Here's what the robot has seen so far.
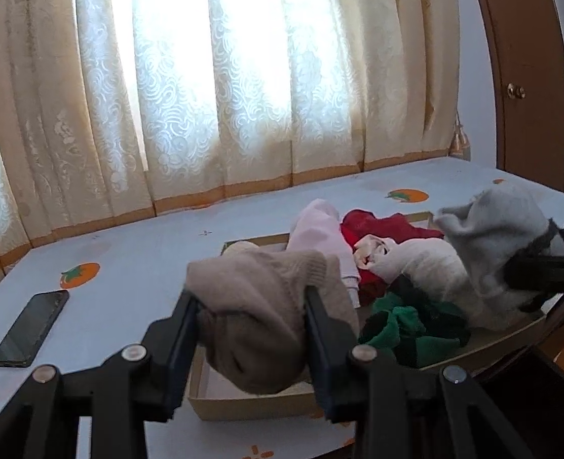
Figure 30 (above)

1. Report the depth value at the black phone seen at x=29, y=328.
11.4 in
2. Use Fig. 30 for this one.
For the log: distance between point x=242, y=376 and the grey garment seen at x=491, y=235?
5.0 in
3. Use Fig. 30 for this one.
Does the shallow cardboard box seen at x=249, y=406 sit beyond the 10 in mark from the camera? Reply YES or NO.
NO
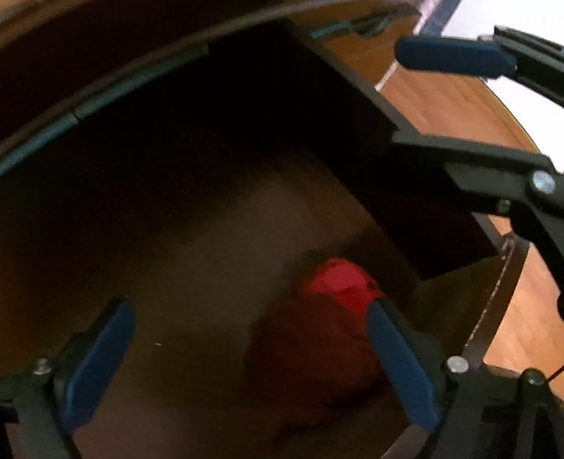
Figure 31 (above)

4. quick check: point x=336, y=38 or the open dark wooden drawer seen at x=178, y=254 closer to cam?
the open dark wooden drawer seen at x=178, y=254
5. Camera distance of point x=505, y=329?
38.7 in
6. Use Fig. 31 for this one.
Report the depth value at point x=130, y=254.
7.0 in
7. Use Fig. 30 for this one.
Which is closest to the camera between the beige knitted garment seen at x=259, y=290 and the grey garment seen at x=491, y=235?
the beige knitted garment
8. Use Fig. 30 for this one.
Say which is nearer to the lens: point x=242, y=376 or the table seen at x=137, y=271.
point x=242, y=376
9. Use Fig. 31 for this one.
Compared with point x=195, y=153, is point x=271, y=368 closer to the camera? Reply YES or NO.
YES
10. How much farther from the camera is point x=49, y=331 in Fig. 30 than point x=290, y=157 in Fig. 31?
2.7 in
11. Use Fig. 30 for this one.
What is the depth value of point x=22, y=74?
15.8 in
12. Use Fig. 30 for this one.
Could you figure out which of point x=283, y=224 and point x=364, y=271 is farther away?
point x=283, y=224
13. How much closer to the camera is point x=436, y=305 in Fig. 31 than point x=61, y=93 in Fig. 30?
11.2 in
